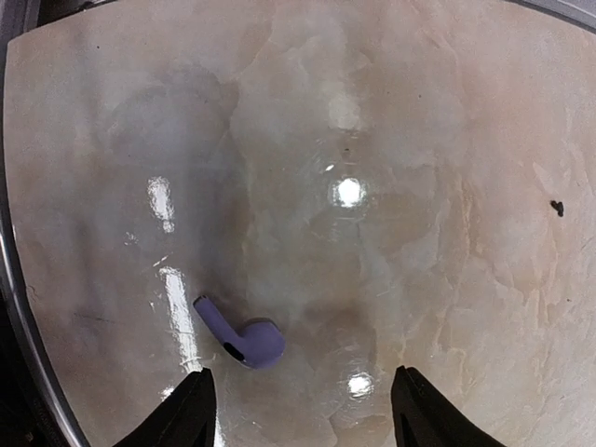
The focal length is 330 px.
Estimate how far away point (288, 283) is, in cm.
10.6
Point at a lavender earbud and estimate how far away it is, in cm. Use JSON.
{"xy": [259, 344], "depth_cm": 10.5}
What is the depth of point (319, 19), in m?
0.09
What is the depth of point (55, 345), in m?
0.10
